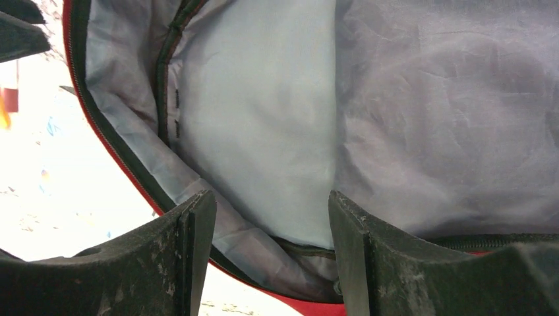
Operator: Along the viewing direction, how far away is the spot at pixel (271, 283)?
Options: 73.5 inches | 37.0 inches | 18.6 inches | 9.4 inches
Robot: 9.4 inches
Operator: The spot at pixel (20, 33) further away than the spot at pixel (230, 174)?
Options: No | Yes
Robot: No
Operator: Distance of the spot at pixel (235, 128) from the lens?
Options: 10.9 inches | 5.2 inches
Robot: 10.9 inches
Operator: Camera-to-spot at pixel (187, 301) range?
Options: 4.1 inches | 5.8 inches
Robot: 4.1 inches
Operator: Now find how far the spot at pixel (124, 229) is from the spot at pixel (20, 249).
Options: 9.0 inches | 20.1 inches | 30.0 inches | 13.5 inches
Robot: 9.0 inches
